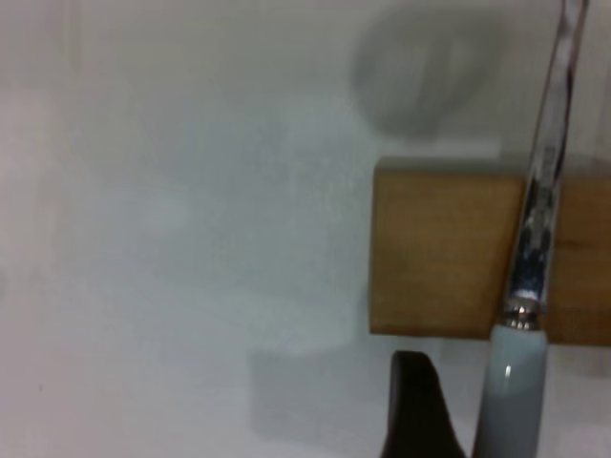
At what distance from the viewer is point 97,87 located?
0.489 ft

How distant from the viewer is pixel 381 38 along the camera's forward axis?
5.53 inches

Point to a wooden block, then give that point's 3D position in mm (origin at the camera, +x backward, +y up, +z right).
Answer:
[444, 252], at (-122, -4, 30)

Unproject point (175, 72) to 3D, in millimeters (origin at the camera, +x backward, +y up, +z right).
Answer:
(-146, 41, -31)

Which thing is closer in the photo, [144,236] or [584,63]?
[584,63]

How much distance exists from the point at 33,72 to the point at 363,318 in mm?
105

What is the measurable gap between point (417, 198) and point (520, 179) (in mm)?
21

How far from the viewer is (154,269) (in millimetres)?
156

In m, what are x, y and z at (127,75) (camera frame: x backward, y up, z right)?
(-0.148, 0.040, -0.044)

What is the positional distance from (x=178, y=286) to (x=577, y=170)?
0.103 metres

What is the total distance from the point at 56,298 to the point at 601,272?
0.440ft

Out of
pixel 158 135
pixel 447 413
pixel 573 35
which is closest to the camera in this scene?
pixel 447 413

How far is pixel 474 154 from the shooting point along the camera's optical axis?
0.139 m

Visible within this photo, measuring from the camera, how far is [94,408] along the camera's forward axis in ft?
0.539

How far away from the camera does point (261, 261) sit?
0.501 ft

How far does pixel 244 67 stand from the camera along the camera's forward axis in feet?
0.474

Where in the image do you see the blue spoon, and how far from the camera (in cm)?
(515, 391), 11.5 cm

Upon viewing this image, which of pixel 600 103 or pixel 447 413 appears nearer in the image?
pixel 447 413

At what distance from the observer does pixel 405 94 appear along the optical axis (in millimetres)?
139
